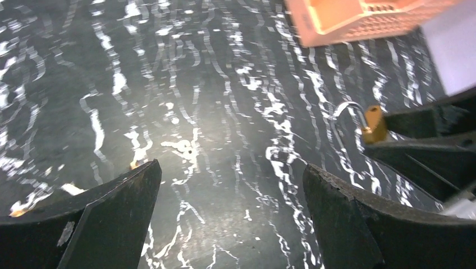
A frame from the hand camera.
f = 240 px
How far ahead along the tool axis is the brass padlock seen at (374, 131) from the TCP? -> 7.5 cm.
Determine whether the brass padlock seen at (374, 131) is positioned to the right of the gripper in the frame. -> Yep.
